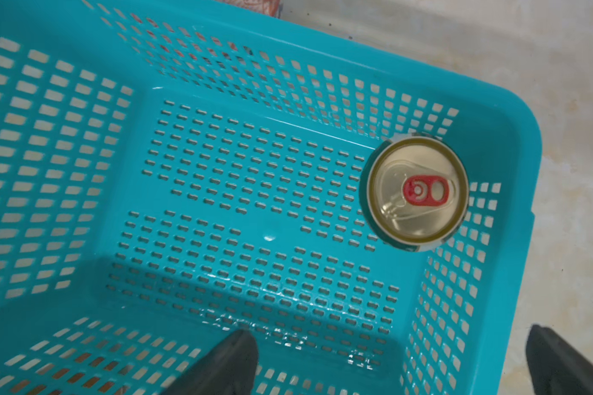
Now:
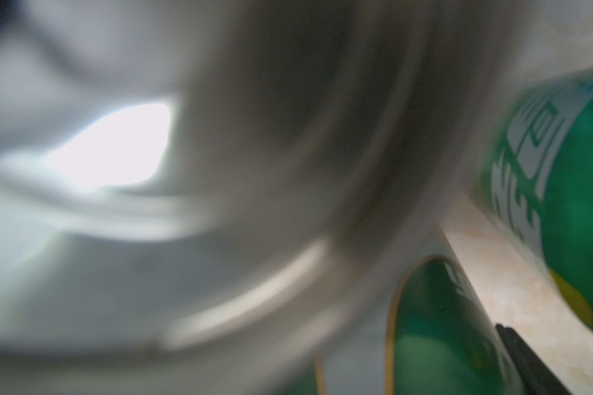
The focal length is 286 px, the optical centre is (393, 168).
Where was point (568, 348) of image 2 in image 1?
out of view
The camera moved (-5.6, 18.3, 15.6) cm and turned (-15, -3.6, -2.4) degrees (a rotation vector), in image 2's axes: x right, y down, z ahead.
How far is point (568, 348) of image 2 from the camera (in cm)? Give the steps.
Same point in image 1: out of view, so can't triangulate
Depth ≈ 17.3 cm
